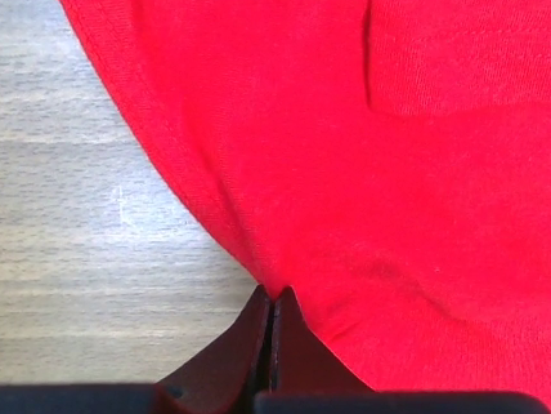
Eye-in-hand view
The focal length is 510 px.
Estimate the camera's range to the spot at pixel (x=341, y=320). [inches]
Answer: 6 inches
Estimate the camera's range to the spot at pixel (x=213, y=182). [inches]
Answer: 6 inches
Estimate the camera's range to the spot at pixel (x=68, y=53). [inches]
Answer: 6 inches
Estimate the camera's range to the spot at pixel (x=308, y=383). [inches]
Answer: 3 inches
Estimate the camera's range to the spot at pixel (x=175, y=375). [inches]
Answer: 3 inches
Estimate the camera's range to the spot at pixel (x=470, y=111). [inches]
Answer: 6 inches
